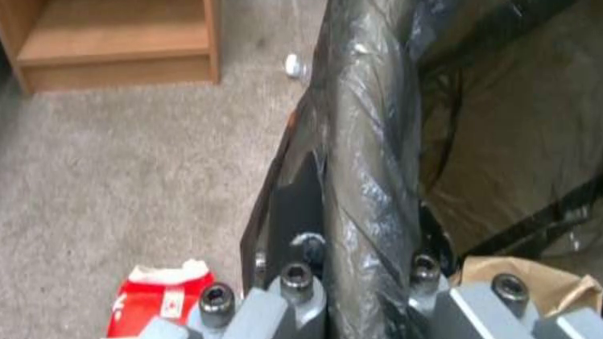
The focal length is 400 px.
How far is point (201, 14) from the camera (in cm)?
81.8
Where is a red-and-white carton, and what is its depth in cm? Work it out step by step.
Location: (152, 295)
Edges: (109, 317), (212, 272)
Size in pixels = √((212 - 109)² + (317 - 272)²) = 112 px
Real size ≈ 13.6 cm
Distance from the camera = focal length × real size / size in pixels = 400 × 13.6 / 112 = 48.6 cm
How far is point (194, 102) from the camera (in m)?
0.757
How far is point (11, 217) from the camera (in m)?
0.605
